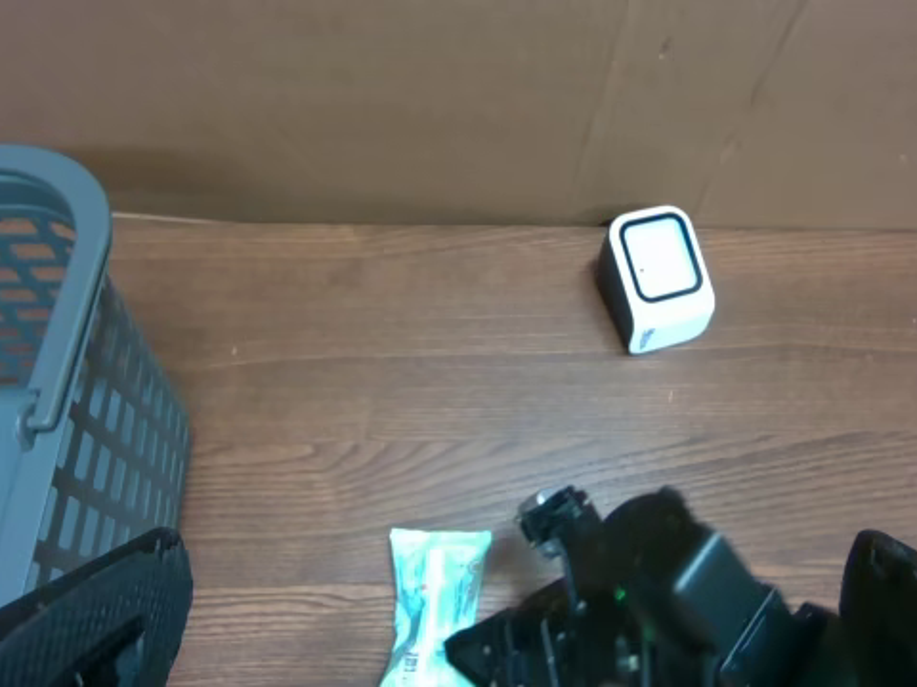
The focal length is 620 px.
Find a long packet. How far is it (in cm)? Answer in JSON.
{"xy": [436, 556], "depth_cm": 51.7}
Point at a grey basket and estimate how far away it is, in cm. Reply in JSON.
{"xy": [44, 437], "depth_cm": 29.5}
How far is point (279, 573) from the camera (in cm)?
51.5
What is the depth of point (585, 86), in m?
0.55
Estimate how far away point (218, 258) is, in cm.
65.2
